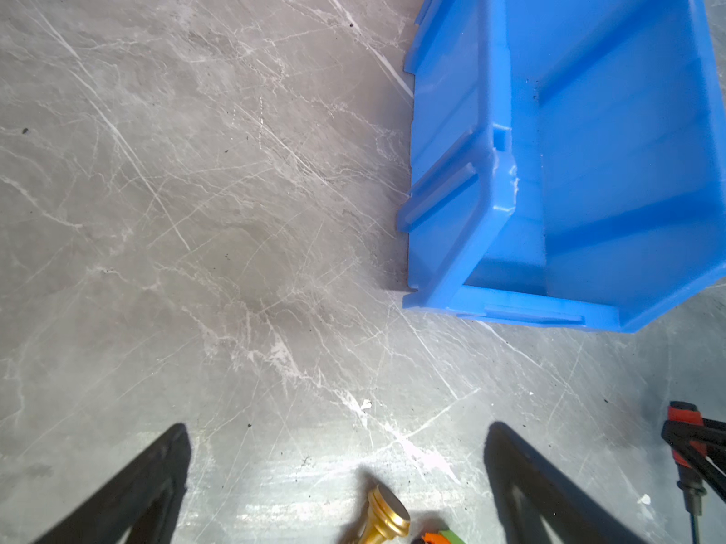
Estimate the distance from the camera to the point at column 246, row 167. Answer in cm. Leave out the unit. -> 21.7
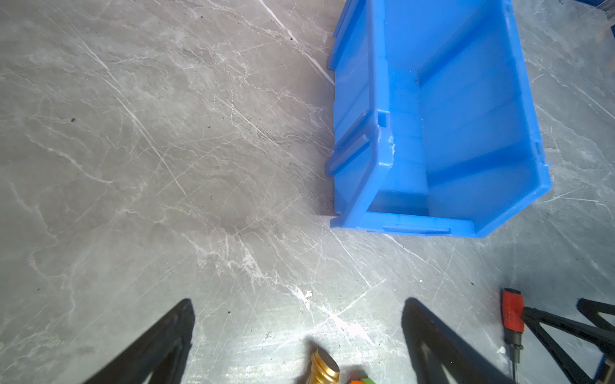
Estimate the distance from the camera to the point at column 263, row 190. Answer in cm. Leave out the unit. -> 23.3
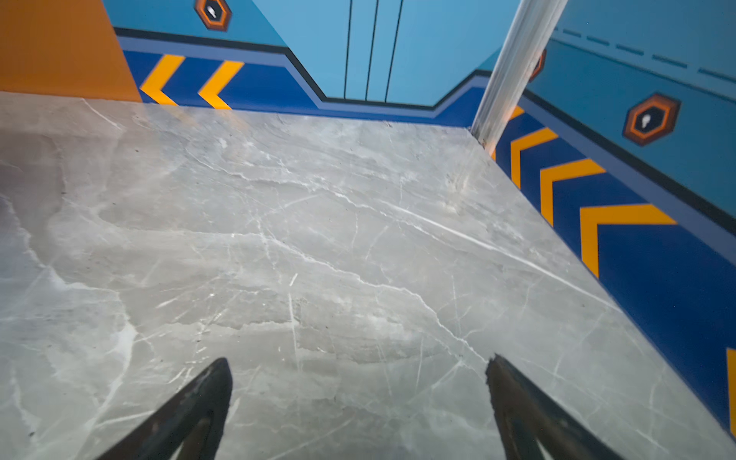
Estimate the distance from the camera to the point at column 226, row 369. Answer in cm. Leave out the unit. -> 9.1
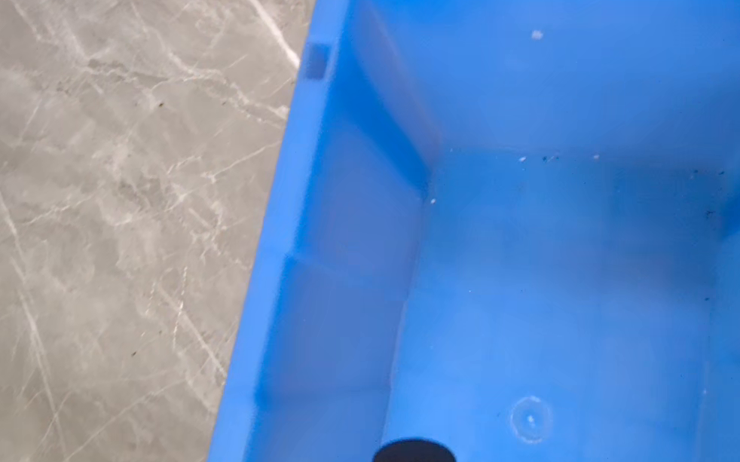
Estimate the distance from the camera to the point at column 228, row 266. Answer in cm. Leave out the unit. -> 27.7
